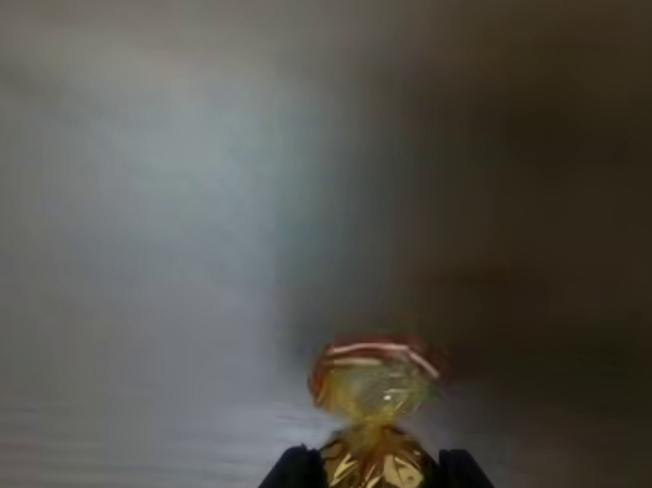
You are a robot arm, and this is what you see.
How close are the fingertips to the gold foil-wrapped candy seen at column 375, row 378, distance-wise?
0.018m

